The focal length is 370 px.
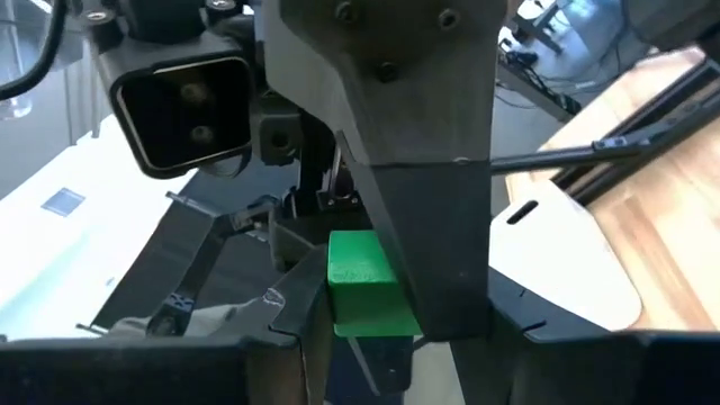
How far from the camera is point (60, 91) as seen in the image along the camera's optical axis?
125.75 inches

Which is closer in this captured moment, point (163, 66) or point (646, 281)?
point (163, 66)

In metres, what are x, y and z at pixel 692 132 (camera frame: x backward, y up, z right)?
(-0.421, 0.079, 0.391)

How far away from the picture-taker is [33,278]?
9.399ft

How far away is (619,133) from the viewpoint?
0.49 meters

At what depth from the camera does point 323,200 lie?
0.515ft

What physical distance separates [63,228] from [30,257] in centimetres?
30.5

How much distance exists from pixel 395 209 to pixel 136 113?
99 mm

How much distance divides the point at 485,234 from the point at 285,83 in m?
0.06

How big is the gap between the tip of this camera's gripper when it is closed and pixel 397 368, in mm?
36

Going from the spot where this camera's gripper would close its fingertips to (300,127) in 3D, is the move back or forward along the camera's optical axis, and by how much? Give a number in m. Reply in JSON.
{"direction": "forward", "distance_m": 0.032}

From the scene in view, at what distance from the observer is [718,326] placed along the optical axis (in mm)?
322

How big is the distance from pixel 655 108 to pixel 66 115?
4.30 m

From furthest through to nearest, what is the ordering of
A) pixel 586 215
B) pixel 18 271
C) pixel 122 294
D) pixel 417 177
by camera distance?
pixel 18 271, pixel 122 294, pixel 586 215, pixel 417 177

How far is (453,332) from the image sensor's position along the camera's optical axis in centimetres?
7.5

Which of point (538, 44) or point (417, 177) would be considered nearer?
point (417, 177)

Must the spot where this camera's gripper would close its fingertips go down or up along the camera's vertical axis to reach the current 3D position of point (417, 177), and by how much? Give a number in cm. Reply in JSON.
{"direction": "up", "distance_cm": 2.3}

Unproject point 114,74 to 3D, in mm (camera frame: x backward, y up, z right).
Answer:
(-112, 39, -75)

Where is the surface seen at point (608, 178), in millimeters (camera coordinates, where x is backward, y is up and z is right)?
(-486, 29, 337)

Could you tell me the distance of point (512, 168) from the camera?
0.49 meters

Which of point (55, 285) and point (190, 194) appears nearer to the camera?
point (190, 194)

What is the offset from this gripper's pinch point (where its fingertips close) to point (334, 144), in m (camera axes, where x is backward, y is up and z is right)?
(-0.036, 0.040, -0.019)

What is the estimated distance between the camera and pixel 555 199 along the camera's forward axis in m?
0.49

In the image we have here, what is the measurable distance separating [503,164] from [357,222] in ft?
1.32

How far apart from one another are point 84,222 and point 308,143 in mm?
3873

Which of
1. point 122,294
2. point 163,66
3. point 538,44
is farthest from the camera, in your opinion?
point 538,44

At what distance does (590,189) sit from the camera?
505 millimetres
